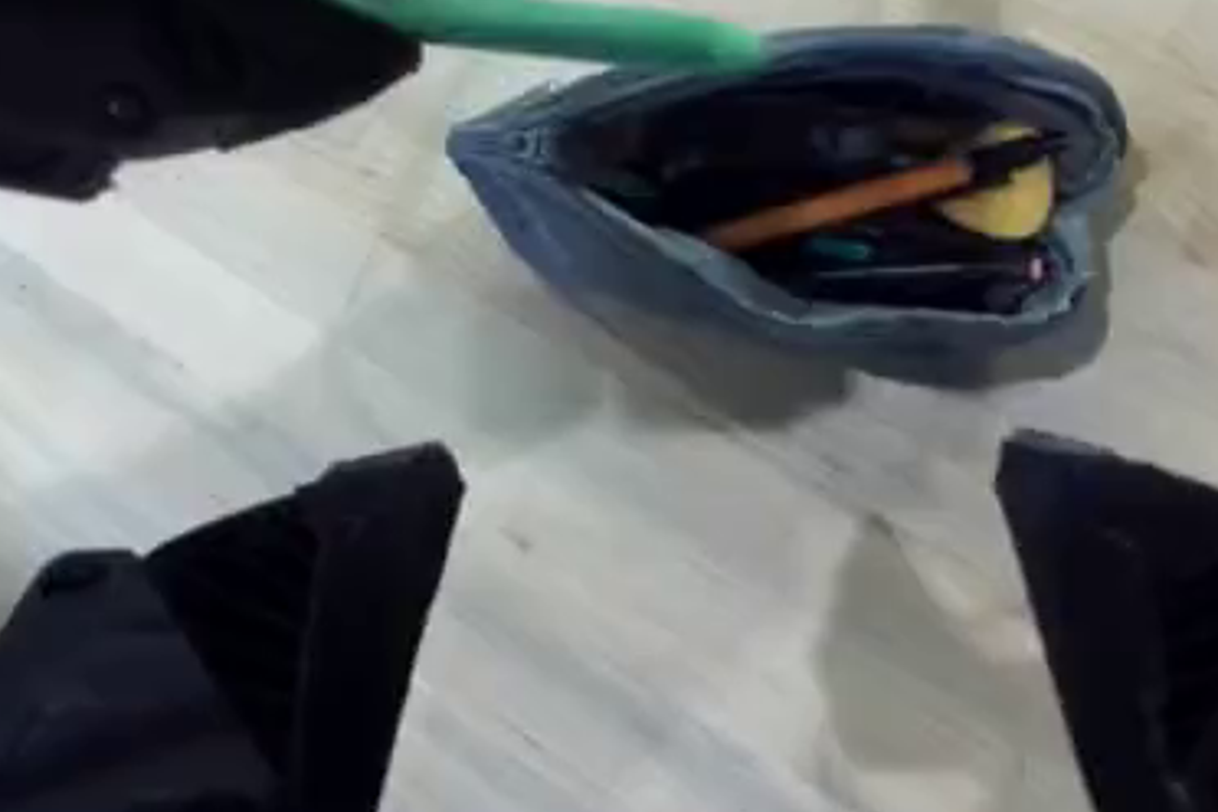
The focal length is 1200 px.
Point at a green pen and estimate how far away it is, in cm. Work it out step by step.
Location: (623, 37)
Edges: (339, 5), (769, 51)
Size in pixels = sqrt((769 - 339)^2 + (51 - 5)^2) = 432 px
Physical size: about 7.4 cm
Depth = focal length * physical size / size in pixels = 1200 * 7.4 / 432 = 20.6 cm
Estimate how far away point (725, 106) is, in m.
0.420
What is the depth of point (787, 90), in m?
0.413
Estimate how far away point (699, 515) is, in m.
0.453
